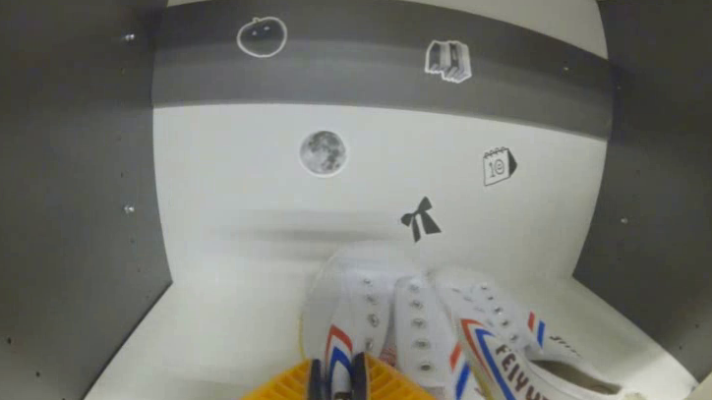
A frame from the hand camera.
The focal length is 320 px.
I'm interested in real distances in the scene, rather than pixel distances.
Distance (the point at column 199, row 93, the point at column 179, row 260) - 17.0 cm.
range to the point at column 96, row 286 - 15.0 cm.
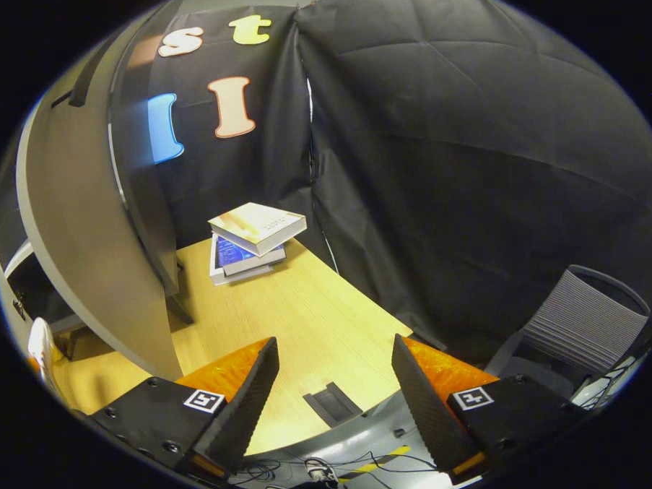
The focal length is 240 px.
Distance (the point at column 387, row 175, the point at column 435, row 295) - 47.0 cm.
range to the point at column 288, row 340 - 37.5 cm.
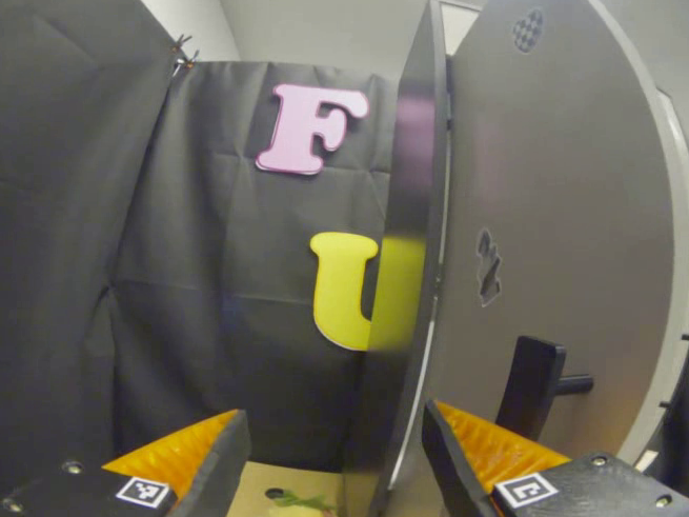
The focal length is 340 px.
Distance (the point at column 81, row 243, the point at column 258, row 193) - 50.6 cm.
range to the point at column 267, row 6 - 190.8 cm.
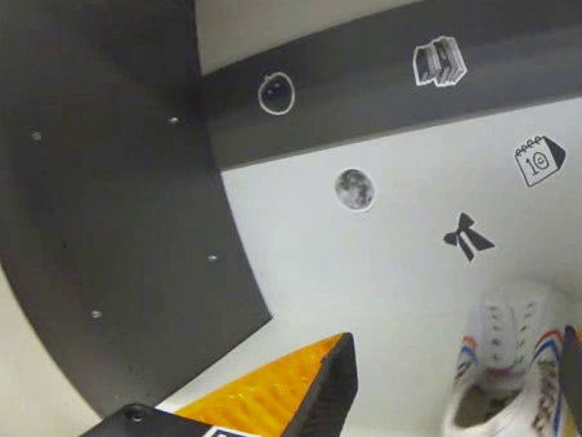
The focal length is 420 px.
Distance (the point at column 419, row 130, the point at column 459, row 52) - 8.2 cm.
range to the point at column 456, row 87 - 29.3 cm.
